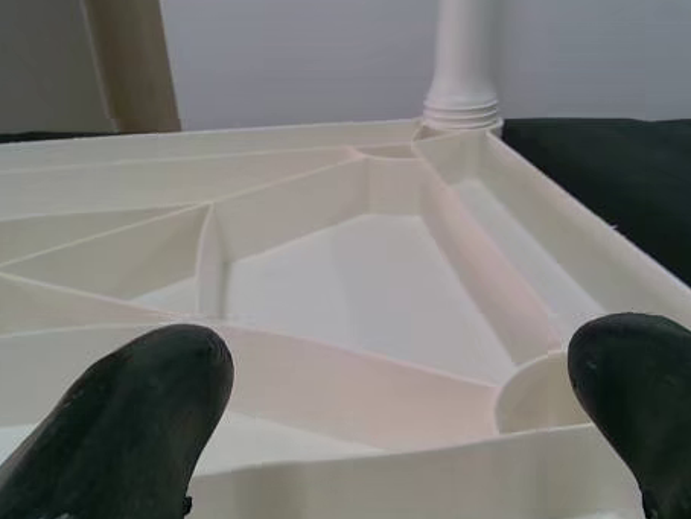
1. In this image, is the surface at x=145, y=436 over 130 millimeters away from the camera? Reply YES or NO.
NO
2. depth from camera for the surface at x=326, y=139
~348 millimeters
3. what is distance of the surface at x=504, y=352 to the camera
~201 millimeters
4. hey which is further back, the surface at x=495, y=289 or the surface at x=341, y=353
the surface at x=495, y=289
